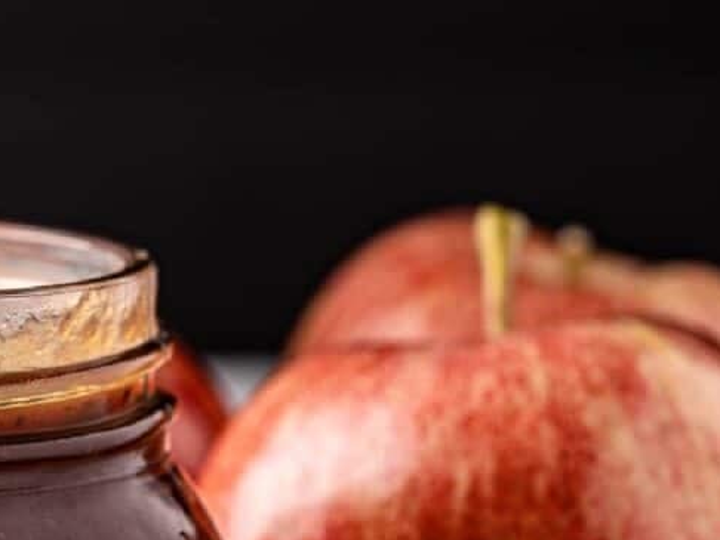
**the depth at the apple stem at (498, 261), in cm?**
Approximately 52.8cm.

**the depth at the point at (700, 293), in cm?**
Approximately 62.4cm.

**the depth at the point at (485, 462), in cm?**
Approximately 49.0cm.

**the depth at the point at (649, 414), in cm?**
Approximately 49.3cm.

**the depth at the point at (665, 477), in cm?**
Approximately 49.2cm.

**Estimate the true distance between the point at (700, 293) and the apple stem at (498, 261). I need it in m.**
About 0.106m.

